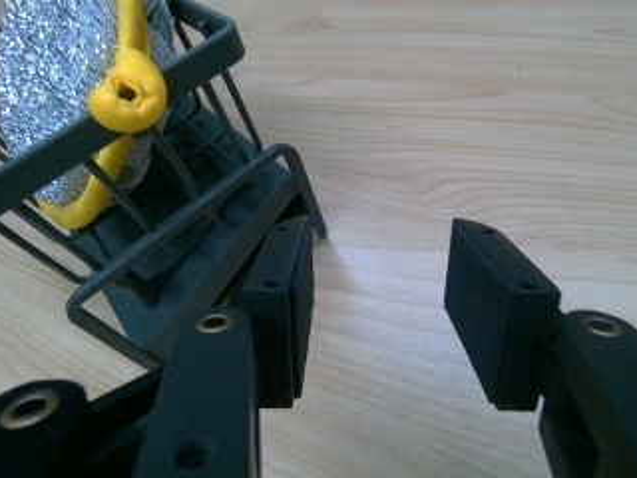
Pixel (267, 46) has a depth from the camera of 31.7 cm.
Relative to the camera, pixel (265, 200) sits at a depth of 16.9 cm.
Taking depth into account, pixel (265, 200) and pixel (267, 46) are 19.4 cm apart.
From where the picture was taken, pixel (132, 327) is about 17.0 cm away.
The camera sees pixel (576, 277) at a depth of 15.9 cm.
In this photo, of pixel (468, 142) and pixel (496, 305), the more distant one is pixel (468, 142).
